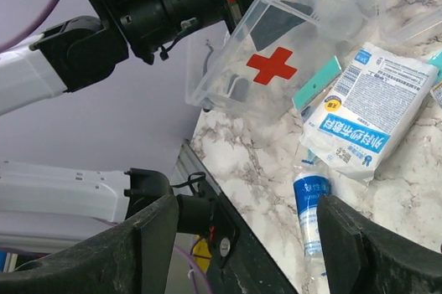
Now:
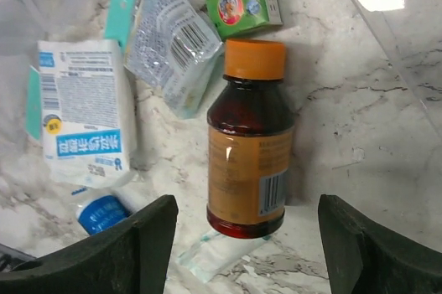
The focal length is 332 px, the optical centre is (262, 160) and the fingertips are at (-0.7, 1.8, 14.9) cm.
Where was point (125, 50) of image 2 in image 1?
[441, 80]
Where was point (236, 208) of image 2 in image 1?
out of view
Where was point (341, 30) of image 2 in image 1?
out of view
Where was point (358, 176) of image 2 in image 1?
out of view
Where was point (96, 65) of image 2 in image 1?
[405, 79]
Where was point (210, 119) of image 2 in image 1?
out of view
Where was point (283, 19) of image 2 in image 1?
out of view
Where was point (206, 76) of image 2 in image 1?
out of view
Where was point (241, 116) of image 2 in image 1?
out of view
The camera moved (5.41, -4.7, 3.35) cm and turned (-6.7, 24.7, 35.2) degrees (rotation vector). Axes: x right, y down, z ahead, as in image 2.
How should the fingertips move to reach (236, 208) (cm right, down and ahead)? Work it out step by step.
In image 1: out of view, so can't triangulate
Depth ≈ 16.7 cm
Right of the camera = (x − centre x) × depth / focal length = (236 − 262) × 16.7 / 332 = -1.3 cm
Down from the camera = (y − centre y) × depth / focal length = (208 − 160) × 16.7 / 332 = 2.4 cm
From the fingertips = (right, down, depth) − fingertips = (-1.3, 2.4, 16.7) − (-0.7, 1.8, 14.9) = (-0.6, 0.6, 1.8) cm
If I closed now, would that point be between the fingertips? maybe
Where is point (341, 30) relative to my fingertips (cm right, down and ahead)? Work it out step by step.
In image 1: out of view, so can't triangulate
Depth ≈ 15.6 cm
Right of the camera = (x − centre x) × depth / focal length = (341 − 262) × 15.6 / 332 = 3.7 cm
Down from the camera = (y − centre y) × depth / focal length = (30 − 160) × 15.6 / 332 = -6.1 cm
From the fingertips = (right, down, depth) − fingertips = (3.7, -6.1, 15.6) − (-0.7, 1.8, 14.9) = (4.4, -7.9, 0.7) cm
If I closed now, would that point be between the fingertips? no
